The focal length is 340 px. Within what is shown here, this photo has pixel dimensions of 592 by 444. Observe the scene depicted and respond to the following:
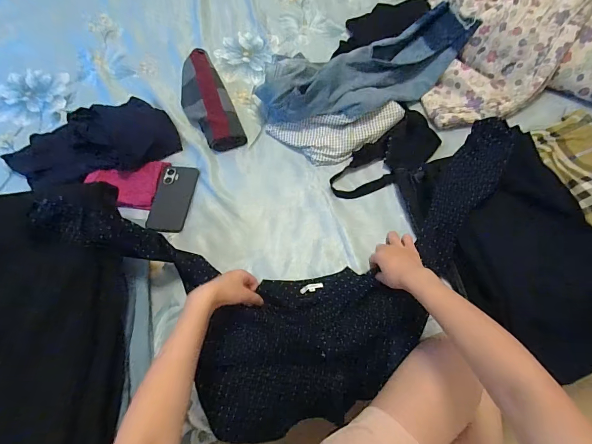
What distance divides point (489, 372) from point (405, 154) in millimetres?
508

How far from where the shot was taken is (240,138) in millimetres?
830

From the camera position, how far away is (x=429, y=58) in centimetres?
83.8

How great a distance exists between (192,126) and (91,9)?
23.78 inches

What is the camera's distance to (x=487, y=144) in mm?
631

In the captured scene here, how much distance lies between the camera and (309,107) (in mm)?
773

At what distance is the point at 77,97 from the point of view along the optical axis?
3.135ft

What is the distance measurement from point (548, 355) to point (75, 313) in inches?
31.55

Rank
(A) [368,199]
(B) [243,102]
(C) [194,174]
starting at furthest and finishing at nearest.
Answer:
(B) [243,102] > (C) [194,174] > (A) [368,199]

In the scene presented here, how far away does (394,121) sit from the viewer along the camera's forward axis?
0.775 meters

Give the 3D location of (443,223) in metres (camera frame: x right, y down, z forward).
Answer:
(0.267, 0.003, 0.602)

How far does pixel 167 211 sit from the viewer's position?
77.2 centimetres

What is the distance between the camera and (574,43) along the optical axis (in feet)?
2.388

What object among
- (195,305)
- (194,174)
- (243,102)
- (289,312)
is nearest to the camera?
(195,305)

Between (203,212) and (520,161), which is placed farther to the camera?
(203,212)

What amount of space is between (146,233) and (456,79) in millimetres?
760

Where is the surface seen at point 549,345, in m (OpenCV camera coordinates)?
(0.461, 0.224, 0.587)

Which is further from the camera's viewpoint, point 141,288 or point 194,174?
point 194,174

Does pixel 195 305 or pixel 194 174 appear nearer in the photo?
pixel 195 305

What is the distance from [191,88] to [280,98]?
28.6cm

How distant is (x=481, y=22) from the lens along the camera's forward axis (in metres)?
0.774

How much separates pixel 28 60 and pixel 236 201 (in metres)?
0.763

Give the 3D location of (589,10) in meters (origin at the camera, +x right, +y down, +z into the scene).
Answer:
(0.656, -0.473, 0.731)
